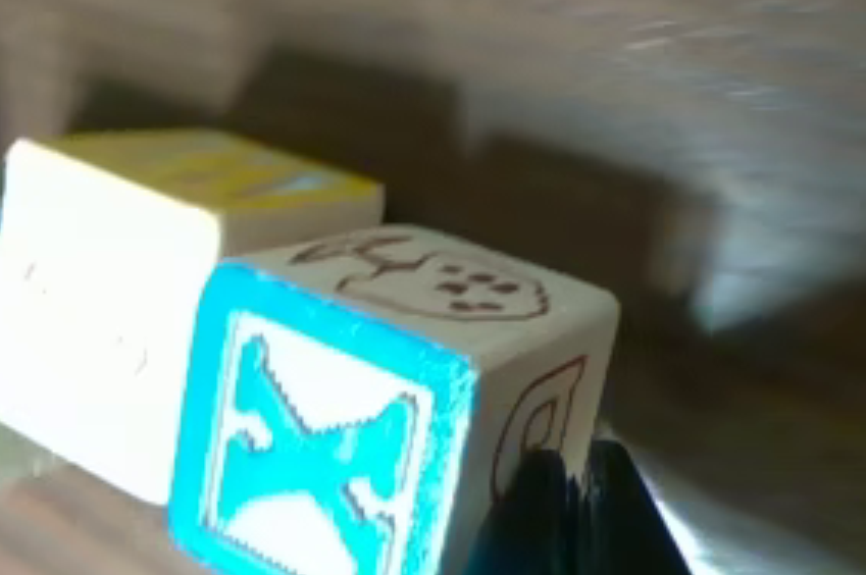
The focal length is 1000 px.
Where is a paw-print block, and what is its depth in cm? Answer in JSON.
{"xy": [399, 353], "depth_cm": 8.1}
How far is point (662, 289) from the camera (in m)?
0.104
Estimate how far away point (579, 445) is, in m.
0.098
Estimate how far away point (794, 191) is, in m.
0.097
